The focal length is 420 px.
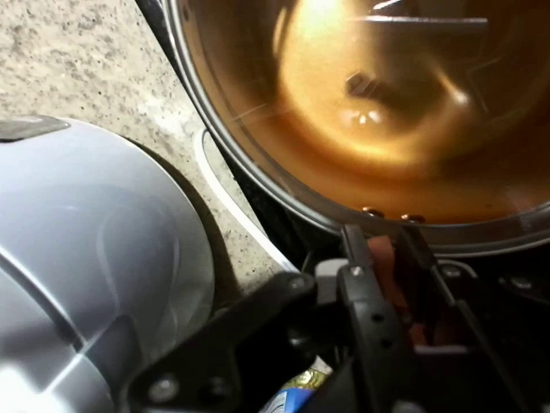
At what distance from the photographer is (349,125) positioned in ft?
0.982

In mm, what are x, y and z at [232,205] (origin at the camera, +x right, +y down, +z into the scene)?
(-28, -1, 290)

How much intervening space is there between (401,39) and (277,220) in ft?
0.530

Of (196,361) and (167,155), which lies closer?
(196,361)

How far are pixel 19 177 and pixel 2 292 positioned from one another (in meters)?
0.081

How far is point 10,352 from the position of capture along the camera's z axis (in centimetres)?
18.0

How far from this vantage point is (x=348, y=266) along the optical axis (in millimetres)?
128

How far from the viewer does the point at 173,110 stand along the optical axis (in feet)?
1.216

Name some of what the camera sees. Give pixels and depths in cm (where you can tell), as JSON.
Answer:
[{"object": "pot", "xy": [482, 234]}, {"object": "reddish side handle", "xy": [382, 255], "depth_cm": 15.4}, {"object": "white appliance", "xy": [105, 241], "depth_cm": 25.6}]

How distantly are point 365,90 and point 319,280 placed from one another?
20.0cm

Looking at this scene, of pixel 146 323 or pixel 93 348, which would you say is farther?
pixel 146 323

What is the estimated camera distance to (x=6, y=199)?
0.735 feet

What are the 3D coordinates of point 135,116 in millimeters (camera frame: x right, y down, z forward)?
(-122, -79, 378)

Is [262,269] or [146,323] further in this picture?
[262,269]

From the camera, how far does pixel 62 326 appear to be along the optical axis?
8.00 inches

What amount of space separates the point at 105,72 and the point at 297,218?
0.674ft

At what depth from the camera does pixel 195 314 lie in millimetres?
357

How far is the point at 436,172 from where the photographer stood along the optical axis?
0.900 ft
